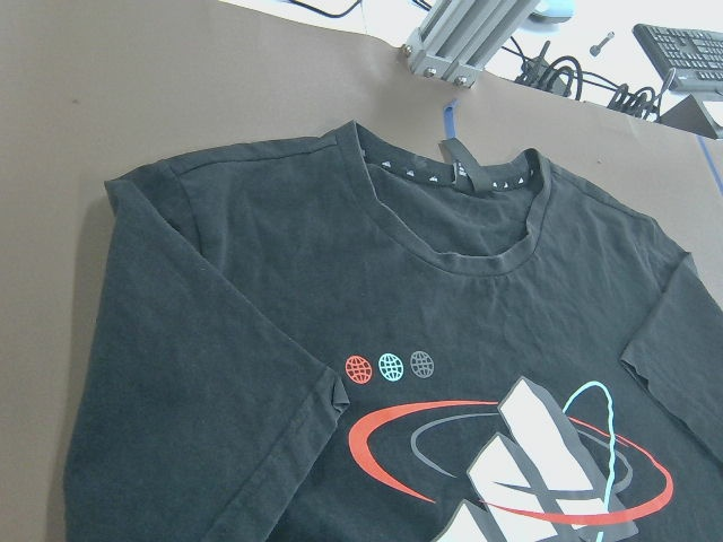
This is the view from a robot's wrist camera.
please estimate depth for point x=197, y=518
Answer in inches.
It's 9.5 inches away.
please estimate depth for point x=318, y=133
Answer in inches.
It's 15.2 inches away.
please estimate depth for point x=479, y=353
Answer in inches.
It's 14.3 inches away.
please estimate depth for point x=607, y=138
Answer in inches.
It's 21.9 inches away.
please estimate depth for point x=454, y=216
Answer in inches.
It's 16.0 inches away.
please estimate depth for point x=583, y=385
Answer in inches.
It's 15.5 inches away.
